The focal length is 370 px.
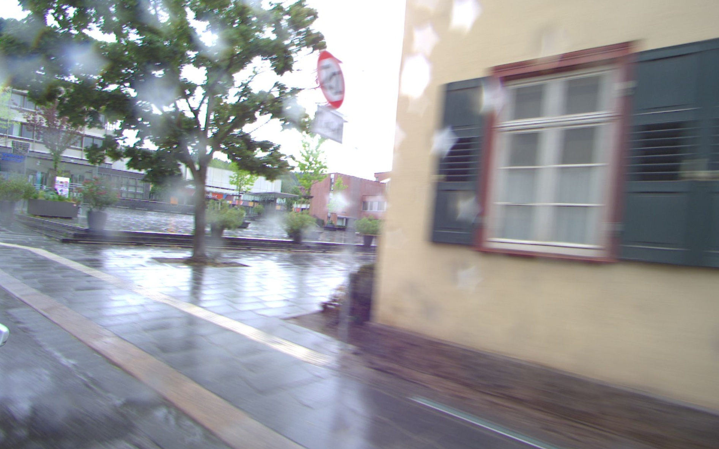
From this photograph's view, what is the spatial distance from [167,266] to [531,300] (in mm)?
8683

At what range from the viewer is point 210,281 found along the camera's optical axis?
24.7 feet

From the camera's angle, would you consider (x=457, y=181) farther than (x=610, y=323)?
Yes

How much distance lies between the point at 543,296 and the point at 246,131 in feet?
31.1

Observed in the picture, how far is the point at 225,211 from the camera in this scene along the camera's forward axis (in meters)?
16.2

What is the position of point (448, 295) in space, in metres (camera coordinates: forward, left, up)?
(3.51, -0.84, -0.64)

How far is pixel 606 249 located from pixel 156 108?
32.5 ft

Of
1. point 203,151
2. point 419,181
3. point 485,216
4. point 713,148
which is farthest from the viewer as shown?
point 203,151

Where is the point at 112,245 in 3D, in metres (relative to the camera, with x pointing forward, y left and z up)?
(12.35, 8.13, -0.69)

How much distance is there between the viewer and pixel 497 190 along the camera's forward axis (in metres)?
3.46

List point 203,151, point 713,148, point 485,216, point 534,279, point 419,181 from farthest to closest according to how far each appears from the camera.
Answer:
point 203,151, point 419,181, point 485,216, point 534,279, point 713,148

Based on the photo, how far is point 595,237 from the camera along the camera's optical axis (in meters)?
3.01

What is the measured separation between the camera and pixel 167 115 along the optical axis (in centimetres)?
948

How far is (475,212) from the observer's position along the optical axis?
338 cm

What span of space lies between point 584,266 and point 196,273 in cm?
774

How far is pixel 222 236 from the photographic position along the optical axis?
1603 centimetres

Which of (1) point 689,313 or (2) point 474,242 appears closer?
(1) point 689,313

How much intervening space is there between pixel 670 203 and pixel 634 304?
0.73 meters

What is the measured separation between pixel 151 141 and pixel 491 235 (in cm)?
909

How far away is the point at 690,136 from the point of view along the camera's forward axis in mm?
2583

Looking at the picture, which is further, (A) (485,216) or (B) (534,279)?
(A) (485,216)

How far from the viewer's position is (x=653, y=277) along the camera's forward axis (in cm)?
267

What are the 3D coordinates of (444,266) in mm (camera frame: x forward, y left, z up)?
(3546, -809, -388)
